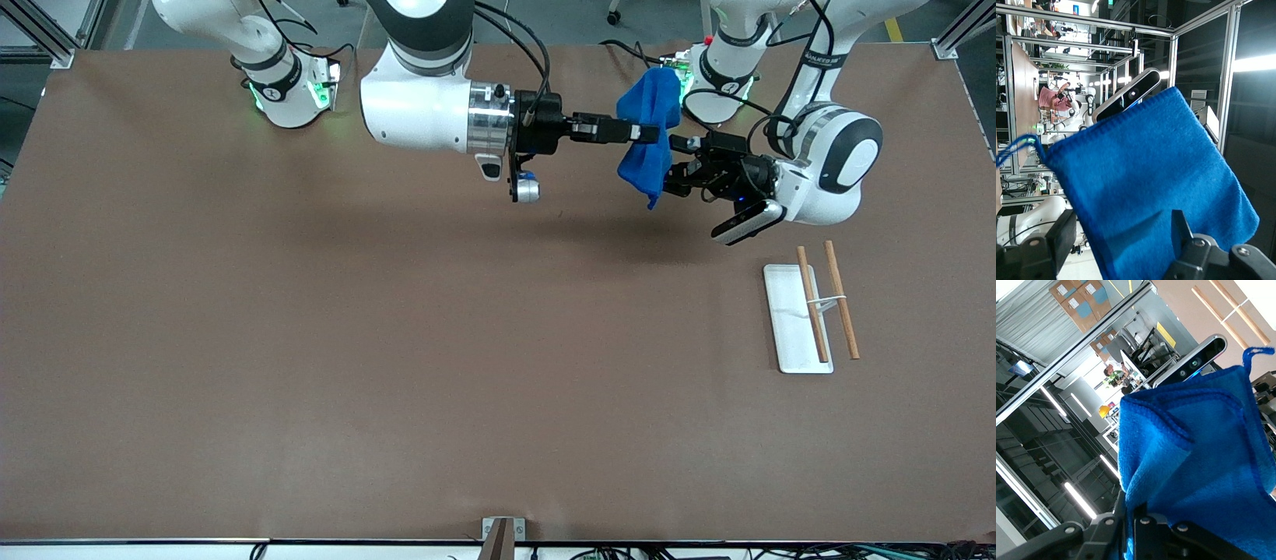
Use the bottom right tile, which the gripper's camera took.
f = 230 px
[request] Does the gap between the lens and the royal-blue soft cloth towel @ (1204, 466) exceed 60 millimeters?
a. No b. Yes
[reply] b. Yes
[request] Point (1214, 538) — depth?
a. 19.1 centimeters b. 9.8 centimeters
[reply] b. 9.8 centimeters
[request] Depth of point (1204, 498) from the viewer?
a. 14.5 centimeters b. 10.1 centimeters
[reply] a. 14.5 centimeters
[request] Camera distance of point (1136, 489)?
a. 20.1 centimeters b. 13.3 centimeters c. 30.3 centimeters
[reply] b. 13.3 centimeters
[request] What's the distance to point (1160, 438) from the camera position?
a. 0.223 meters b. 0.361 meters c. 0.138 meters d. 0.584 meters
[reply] c. 0.138 meters
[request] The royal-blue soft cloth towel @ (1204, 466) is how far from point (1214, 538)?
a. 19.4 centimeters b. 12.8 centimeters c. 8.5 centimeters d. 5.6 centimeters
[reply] d. 5.6 centimeters
